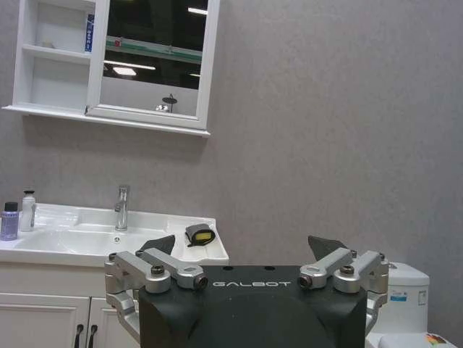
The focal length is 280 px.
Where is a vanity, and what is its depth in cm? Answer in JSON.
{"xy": [126, 63], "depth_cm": 114.6}
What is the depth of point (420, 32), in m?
1.384
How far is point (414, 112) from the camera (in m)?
1.414
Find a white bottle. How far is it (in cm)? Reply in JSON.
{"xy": [26, 224], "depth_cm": 101.2}
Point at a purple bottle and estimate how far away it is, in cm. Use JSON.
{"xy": [10, 215], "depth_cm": 90.4}
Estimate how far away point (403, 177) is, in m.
1.433
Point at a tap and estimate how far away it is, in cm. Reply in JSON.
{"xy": [121, 208], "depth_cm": 118.4}
